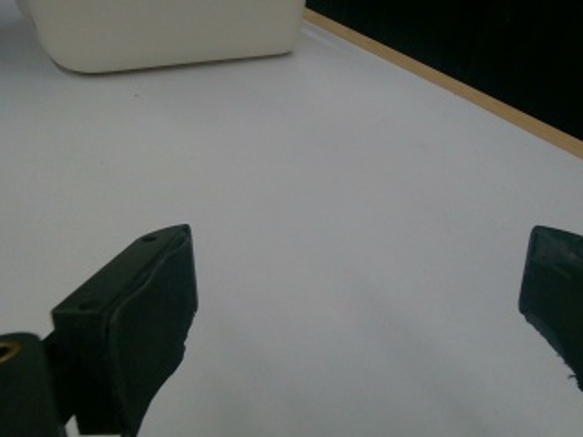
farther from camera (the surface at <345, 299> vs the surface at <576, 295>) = the surface at <345, 299>
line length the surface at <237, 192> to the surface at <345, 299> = 4 inches
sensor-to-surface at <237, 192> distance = 10 inches
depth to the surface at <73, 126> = 11 inches
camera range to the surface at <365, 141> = 13 inches
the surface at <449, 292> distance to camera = 8 inches
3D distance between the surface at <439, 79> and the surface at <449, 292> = 15 inches
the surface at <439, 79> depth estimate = 20 inches
